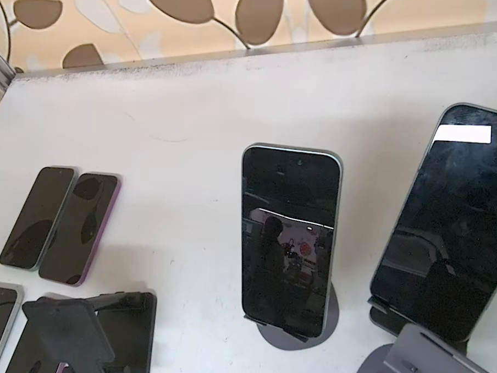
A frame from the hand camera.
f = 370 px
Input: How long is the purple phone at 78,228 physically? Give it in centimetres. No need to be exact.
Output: 15
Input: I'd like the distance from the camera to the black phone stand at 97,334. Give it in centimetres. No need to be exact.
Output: 32
